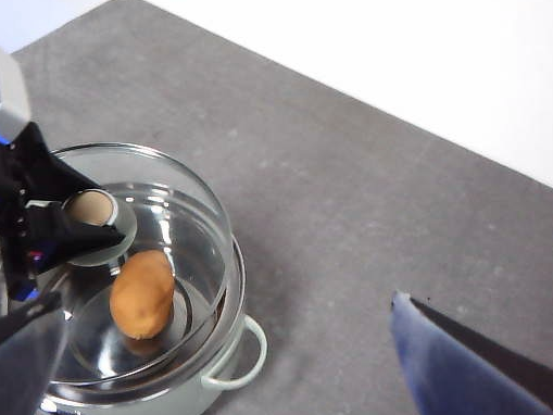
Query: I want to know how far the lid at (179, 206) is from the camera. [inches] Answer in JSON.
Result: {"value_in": 20.2}
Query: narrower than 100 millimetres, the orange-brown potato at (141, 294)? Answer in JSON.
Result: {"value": true}
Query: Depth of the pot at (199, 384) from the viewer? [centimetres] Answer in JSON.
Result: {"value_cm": 42.4}
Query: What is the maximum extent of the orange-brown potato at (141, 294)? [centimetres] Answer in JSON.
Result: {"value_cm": 8.7}
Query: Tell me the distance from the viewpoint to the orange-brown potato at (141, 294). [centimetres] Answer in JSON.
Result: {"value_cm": 48.3}
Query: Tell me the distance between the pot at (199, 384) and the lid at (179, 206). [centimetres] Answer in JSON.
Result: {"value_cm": 18.0}
